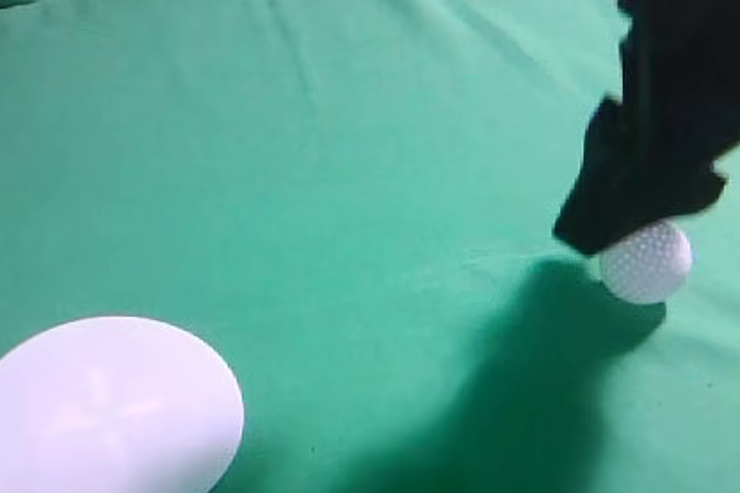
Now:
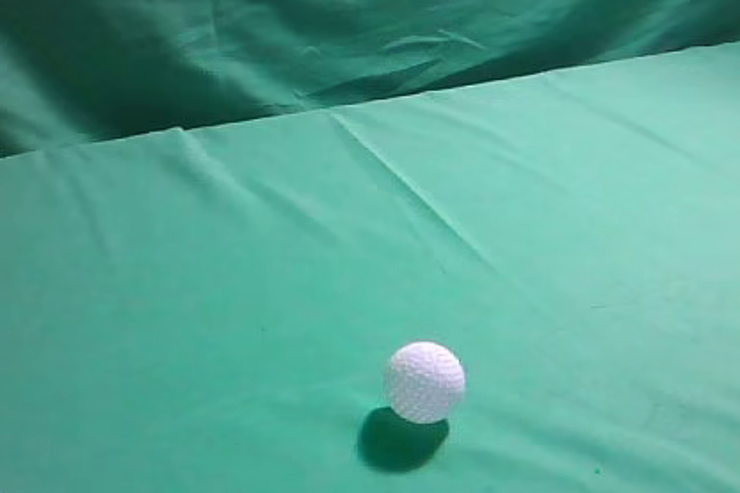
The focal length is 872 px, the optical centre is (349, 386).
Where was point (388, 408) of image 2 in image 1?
[601, 284]
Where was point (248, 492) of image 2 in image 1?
[451, 367]
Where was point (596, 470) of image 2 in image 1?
out of view
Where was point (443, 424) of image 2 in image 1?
[661, 307]
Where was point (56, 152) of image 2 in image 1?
out of view
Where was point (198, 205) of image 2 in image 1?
[401, 33]
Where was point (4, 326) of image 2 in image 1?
[210, 170]
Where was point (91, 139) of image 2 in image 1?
out of view
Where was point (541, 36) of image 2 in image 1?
out of view
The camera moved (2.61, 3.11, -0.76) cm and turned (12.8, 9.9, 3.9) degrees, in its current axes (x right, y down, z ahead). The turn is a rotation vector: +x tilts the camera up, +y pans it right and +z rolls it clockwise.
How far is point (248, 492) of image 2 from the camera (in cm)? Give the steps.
Same point in image 1: (451, 367)
Lens distortion: small
With the camera's turn undone = (451, 367) rotated by (-12.8, -9.9, -3.9) degrees = (305, 562)
Disparity in y = 562 - 492 = 70 px
Pixels from centre = 562 - 386 = 176 px
Depth = (focal length * move down - pixels from centre * move ahead) / disparity = (872 * 3.11 - 176 * (-0.76)) / 70 = (2711.92 - (-133.76)) / 70 = 2845.68 / 70 = 40.7 cm
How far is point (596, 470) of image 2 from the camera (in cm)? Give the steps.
Same point in image 1: out of view, so can't triangulate
Estimated depth: about 41.0 cm
